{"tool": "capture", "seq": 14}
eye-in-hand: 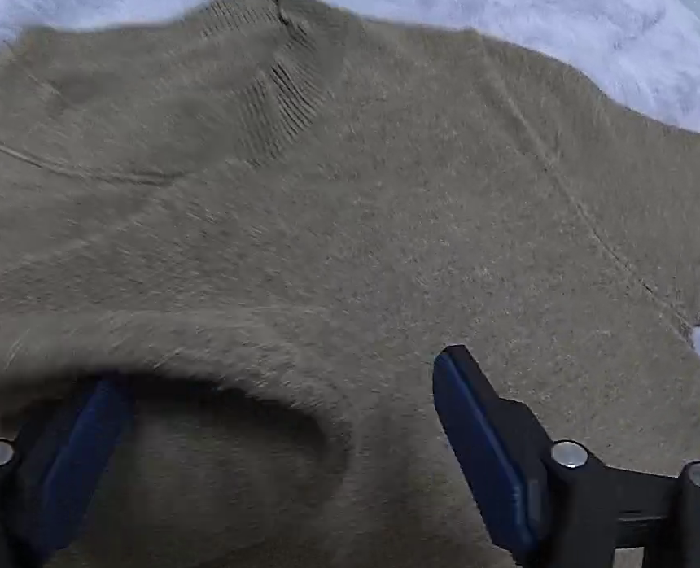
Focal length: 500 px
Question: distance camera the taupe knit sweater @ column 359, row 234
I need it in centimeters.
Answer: ~19.6 centimeters

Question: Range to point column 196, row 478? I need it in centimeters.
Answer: ~13.3 centimeters

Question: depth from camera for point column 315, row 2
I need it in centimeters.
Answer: ~22.4 centimeters

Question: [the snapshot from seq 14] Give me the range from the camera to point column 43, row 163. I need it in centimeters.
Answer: ~15.9 centimeters

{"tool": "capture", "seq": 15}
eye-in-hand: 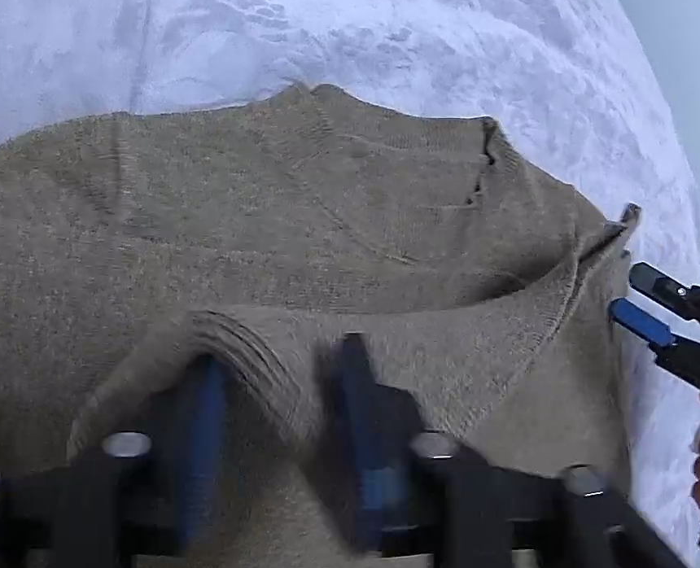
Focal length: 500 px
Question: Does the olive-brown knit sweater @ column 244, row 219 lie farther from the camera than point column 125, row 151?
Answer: yes

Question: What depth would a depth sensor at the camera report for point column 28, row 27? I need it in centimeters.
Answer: ~16.6 centimeters

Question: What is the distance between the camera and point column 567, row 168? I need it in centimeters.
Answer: ~37.1 centimeters

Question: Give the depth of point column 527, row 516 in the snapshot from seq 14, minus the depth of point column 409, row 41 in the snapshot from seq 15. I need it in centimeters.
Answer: -20.9 centimeters

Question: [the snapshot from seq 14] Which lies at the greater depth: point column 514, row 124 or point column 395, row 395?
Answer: point column 514, row 124

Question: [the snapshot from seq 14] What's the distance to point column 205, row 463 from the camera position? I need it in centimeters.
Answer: ~13.5 centimeters

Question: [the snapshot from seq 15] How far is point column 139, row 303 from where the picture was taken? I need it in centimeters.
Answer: ~18.2 centimeters

